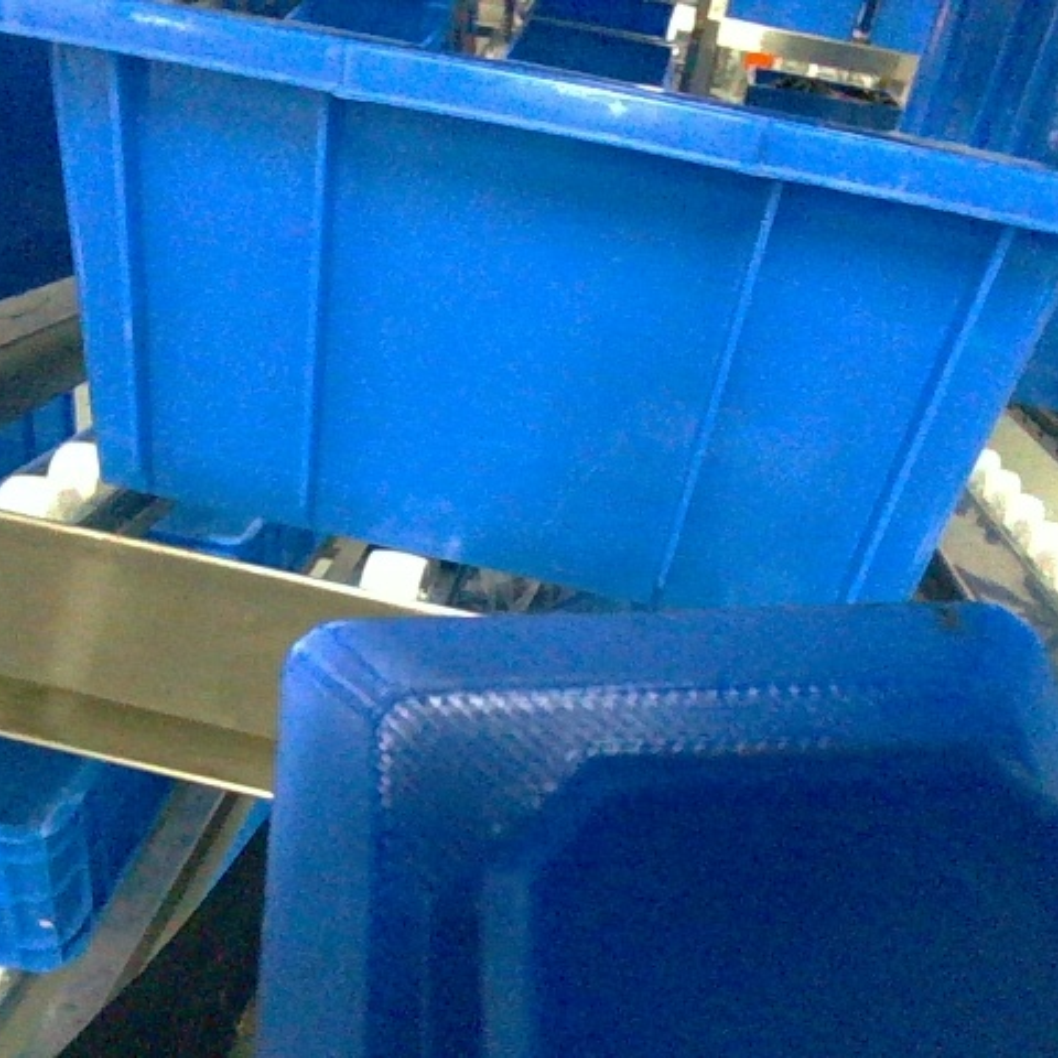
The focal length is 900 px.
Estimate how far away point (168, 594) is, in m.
0.277
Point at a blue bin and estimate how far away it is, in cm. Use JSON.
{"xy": [585, 331], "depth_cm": 28.2}
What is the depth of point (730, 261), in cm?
26.5
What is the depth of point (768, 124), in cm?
23.5
